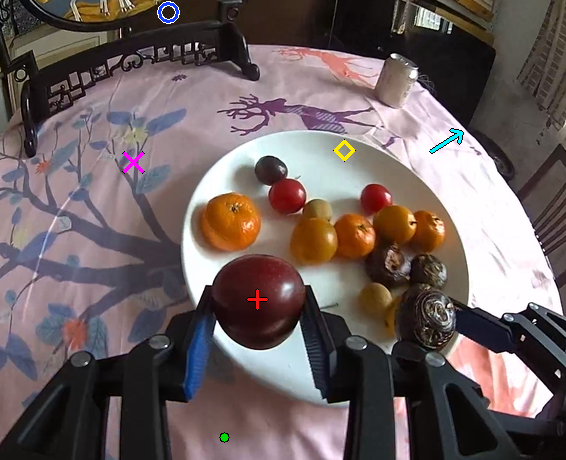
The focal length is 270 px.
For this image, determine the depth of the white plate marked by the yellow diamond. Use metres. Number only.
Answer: 0.279
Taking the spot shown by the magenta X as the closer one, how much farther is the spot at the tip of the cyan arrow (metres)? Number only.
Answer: 0.163
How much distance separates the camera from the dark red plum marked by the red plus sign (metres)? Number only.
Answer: 0.095
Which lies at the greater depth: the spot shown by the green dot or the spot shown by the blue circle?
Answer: spot shown by the blue circle
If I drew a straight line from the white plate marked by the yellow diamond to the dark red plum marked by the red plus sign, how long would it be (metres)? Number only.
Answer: 0.228
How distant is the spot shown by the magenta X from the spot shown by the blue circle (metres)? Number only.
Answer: 0.934
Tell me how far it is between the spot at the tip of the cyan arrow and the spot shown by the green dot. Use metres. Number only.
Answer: 0.575
